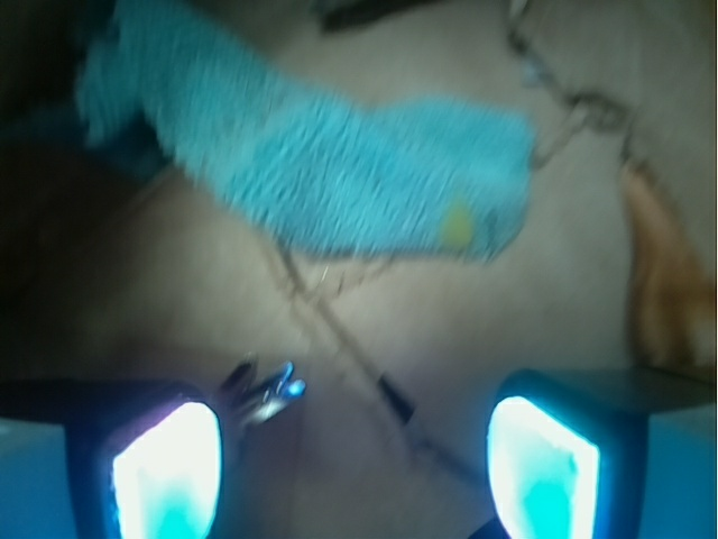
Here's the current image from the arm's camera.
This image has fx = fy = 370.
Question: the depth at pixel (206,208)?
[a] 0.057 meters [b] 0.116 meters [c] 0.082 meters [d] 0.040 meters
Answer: b

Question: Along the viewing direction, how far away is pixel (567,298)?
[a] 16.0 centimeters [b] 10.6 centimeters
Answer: b

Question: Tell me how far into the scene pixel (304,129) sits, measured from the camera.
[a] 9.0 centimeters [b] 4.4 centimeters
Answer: a

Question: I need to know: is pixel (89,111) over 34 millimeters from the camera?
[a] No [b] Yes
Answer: b

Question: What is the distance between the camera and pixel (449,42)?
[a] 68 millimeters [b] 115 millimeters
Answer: b

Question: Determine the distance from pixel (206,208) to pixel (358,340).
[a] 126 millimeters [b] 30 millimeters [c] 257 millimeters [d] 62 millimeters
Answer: d

